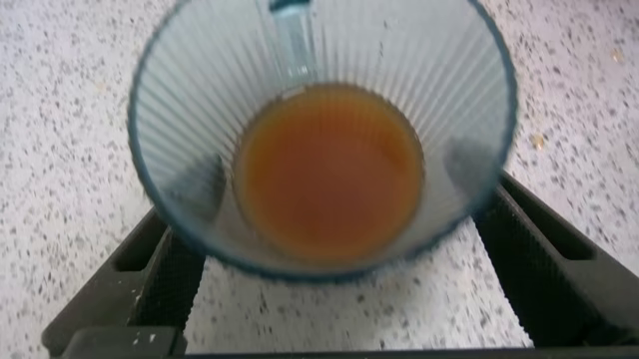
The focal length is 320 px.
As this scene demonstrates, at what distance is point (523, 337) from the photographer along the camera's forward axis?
0.474ft

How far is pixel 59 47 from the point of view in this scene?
0.222m

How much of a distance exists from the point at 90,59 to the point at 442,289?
10.20 inches

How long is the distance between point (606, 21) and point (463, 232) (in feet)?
0.527

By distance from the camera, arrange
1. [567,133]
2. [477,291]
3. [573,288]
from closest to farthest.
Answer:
[573,288] < [477,291] < [567,133]

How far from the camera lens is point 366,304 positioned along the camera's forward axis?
0.154 m

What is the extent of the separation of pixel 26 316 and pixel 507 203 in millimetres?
227

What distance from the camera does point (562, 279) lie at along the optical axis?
0.237ft

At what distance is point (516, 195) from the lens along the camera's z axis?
0.095 meters

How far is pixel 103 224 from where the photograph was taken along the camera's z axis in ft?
0.584

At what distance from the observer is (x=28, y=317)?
0.165 meters

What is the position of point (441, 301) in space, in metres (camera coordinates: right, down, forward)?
(0.061, 0.059, 0.152)

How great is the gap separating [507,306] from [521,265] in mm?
80

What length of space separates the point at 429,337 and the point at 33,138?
255 millimetres

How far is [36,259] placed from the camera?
0.573 feet

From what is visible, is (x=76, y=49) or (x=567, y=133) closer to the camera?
(x=567, y=133)

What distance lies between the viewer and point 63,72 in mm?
214

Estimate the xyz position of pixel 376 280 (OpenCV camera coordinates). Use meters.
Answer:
(0.031, 0.050, 0.157)

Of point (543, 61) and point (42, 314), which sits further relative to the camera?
point (543, 61)

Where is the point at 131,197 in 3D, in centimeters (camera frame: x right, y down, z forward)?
(-10.3, 1.1, 18.2)

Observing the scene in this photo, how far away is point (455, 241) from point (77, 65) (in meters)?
0.260

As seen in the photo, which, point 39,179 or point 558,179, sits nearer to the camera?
point 558,179

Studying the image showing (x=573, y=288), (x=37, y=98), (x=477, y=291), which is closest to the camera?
(x=573, y=288)
